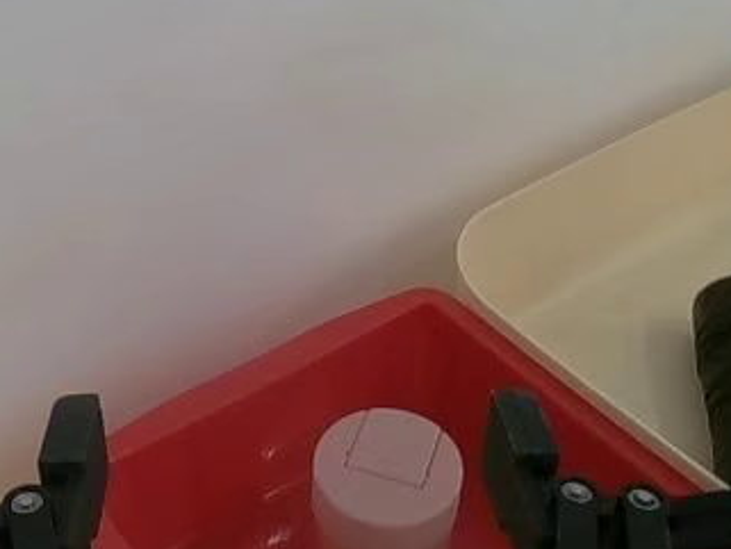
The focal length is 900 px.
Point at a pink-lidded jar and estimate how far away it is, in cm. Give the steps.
Pixel: (385, 465)
Edges: (312, 504), (455, 508)
Size in pixels = √((455 − 312)² + (508 − 504)²) = 143 px
Actual size ≈ 4.7 cm
Depth = focal length × actual size / size in pixels = 900 × 4.7 / 143 = 29.6 cm
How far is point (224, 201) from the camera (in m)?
0.360
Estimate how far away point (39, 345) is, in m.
0.344
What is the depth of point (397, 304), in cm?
38.0
